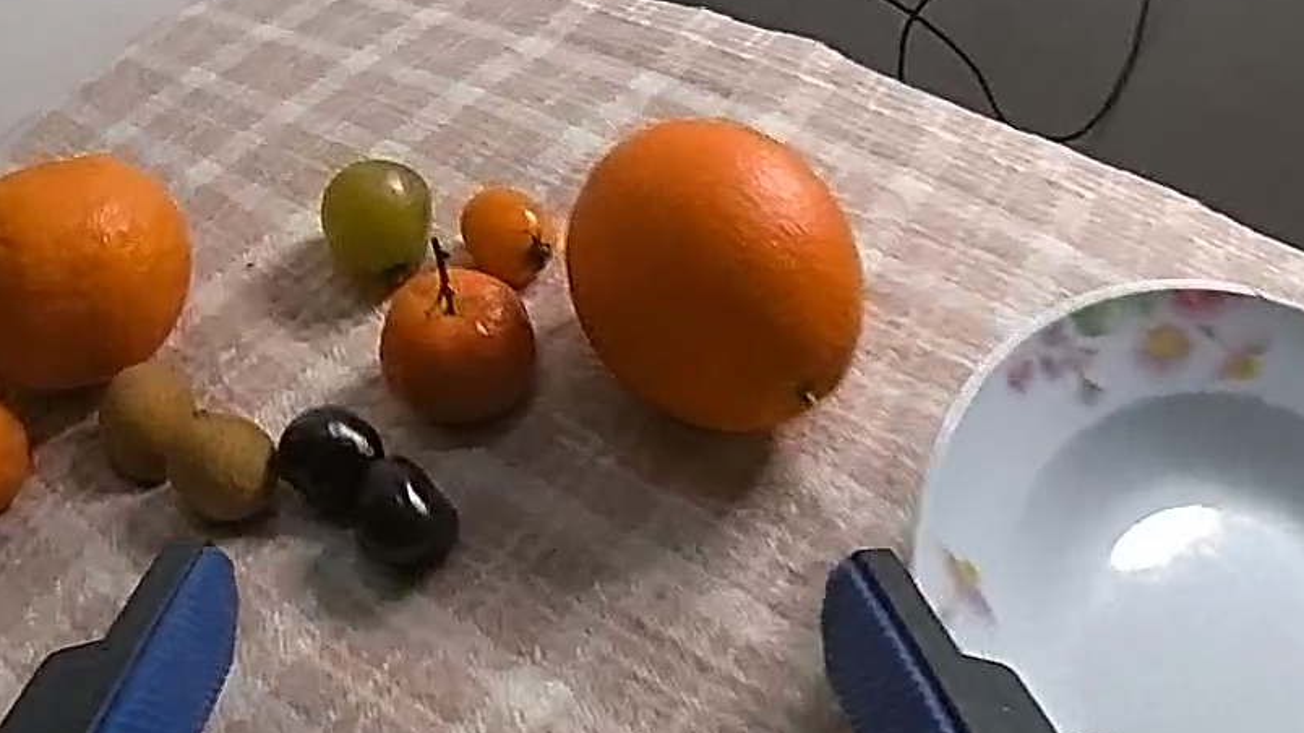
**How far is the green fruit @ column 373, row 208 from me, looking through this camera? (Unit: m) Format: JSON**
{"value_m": 0.270}

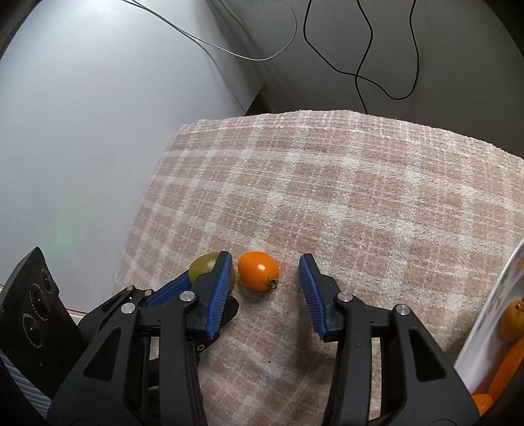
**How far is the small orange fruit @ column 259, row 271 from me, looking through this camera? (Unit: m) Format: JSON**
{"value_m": 0.120}

